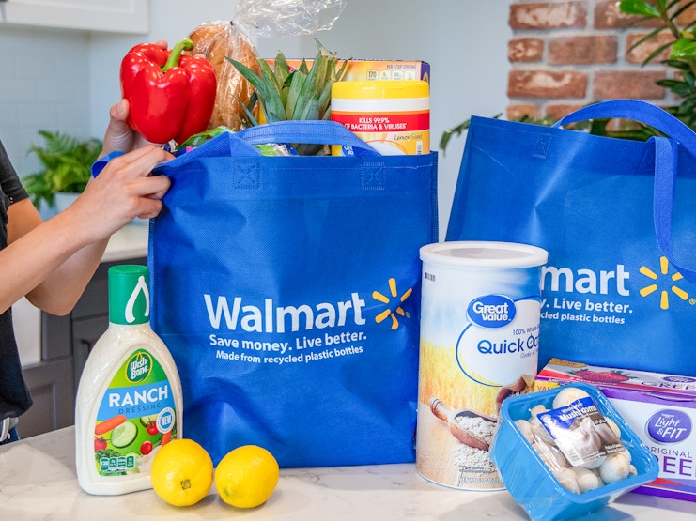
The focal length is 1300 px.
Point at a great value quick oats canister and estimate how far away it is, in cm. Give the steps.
Position in the image: (472, 352)
Edges: (452, 485), (491, 243)
Span in pixels = sqrt((491 - 452)**2 + (485 - 243)**2) = 245 px
Physical span ~ 24.4 cm
Depth = focal length * physical span / span in pixels = 1300 * 24.4 / 245 = 129.5 cm
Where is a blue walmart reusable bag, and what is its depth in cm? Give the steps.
Position in the image: (295, 296)
Edges: (275, 124), (312, 465)
Span in pixels = sqrt((312 - 275)**2 + (465 - 124)**2) = 343 px
Physical span ~ 35.3 cm
Depth = focal length * physical span / span in pixels = 1300 * 35.3 / 343 = 133.8 cm
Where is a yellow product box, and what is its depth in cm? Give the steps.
Position in the image: (376, 68)
Edges: (265, 61), (428, 72)
Span in pixels = sqrt((428 - 265)**2 + (72 - 61)**2) = 163 px
Physical span ~ 17.7 cm
Depth = focal length * physical span / span in pixels = 1300 * 17.7 / 163 = 141.2 cm
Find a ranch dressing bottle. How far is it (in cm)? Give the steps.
Position in the image: (125, 394)
Edges: (116, 494), (138, 267)
Span in pixels = sqrt((138 - 116)**2 + (494 - 267)**2) = 228 px
Physical span ~ 22.4 cm
Depth = focal length * physical span / span in pixels = 1300 * 22.4 / 228 = 127.7 cm
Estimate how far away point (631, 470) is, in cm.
124.0
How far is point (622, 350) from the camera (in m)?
1.42
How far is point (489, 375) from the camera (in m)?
1.29
